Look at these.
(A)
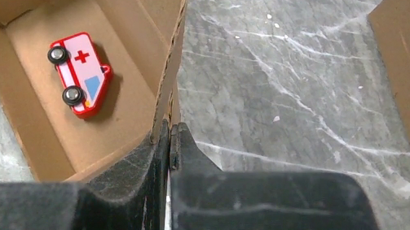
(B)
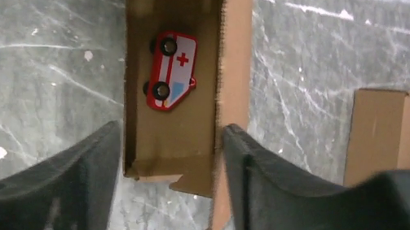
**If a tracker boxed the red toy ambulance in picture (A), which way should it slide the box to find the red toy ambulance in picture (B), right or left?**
right

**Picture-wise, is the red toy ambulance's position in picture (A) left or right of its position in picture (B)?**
left

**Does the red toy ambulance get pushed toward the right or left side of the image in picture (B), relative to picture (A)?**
right

